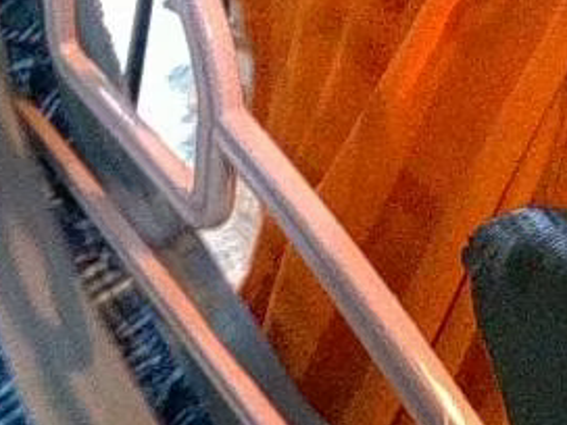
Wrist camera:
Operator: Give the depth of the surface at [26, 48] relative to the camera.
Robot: 9.4 in
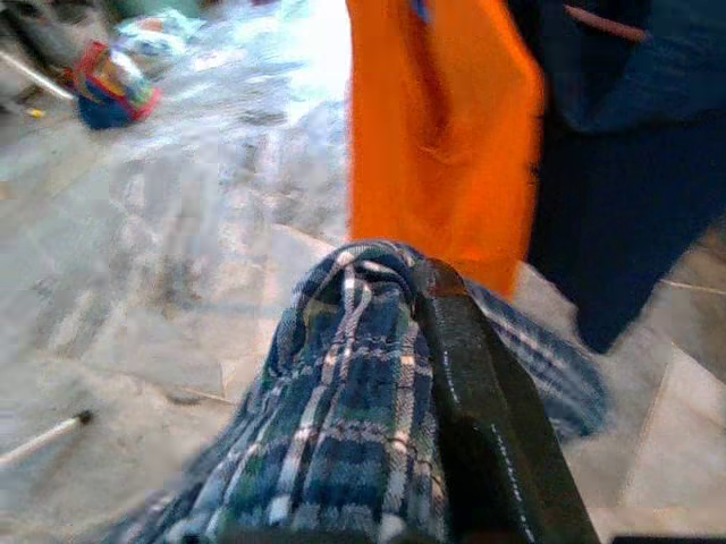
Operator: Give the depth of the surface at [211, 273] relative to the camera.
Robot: 46.1 in
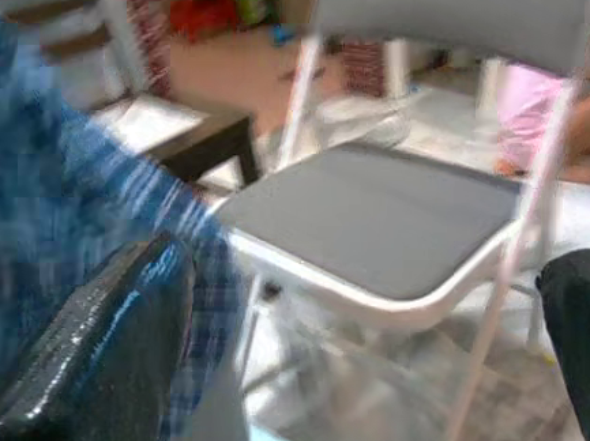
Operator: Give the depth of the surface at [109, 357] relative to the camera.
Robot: 2.7 in
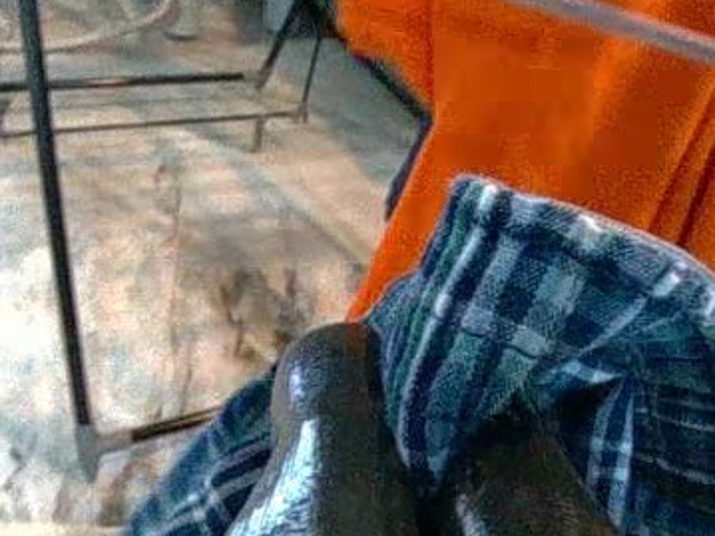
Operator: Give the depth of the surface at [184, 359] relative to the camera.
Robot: 40.2 in
